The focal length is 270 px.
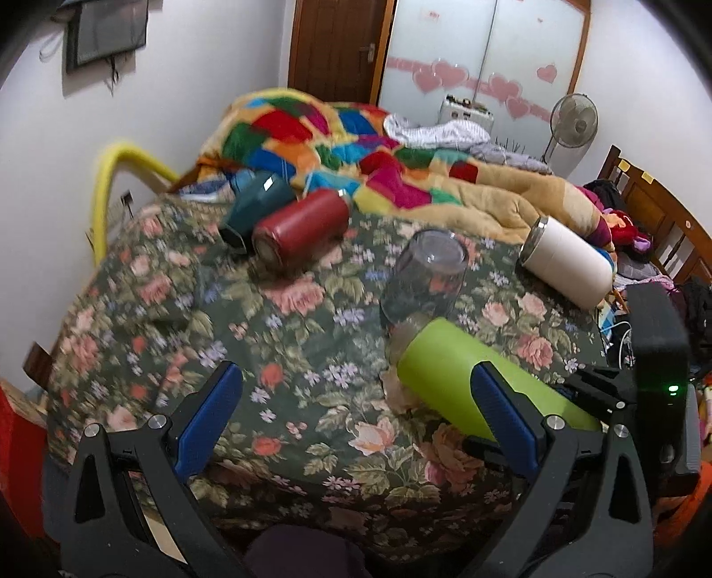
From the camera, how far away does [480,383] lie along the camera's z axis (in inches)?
3.93

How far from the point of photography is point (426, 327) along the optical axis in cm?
19.5

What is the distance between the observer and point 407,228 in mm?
359

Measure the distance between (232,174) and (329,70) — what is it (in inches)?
88.12

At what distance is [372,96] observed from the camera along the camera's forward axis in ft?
5.471

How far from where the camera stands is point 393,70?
152.6 cm

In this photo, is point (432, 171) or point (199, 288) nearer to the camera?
point (199, 288)

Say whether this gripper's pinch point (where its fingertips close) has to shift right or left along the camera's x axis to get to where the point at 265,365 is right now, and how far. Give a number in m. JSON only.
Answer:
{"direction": "left", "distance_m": 0.078}

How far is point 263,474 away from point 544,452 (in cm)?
19.2

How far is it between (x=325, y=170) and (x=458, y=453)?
0.625m

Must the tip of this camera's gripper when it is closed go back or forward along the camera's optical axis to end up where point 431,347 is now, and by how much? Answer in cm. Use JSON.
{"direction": "forward", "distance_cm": 5.3}

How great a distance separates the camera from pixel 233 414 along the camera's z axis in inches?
7.37

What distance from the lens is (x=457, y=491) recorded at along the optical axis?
0.542ft

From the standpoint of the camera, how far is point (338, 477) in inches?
6.60

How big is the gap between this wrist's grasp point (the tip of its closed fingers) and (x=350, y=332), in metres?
0.120

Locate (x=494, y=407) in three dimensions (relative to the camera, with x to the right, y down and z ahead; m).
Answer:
(0.052, 0.045, 0.087)

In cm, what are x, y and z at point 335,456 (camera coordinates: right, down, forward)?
(-1.6, 12.8, 17.7)

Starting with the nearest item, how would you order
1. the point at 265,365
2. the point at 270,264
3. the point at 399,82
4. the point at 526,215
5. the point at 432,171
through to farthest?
the point at 265,365 → the point at 270,264 → the point at 526,215 → the point at 432,171 → the point at 399,82

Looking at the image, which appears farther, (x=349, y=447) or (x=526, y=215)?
(x=526, y=215)

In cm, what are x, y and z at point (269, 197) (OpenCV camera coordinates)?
(-9.7, -9.9, 28.4)

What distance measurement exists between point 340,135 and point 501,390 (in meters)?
0.902

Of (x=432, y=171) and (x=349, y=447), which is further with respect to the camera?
(x=432, y=171)

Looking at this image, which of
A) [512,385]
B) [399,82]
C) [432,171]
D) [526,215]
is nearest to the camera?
[512,385]

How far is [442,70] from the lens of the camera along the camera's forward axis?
4.786 feet

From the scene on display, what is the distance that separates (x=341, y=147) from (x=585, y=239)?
793 millimetres

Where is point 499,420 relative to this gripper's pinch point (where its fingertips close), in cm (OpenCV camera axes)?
(5.2, 1.4, -4.9)

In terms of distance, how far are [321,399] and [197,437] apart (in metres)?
0.147
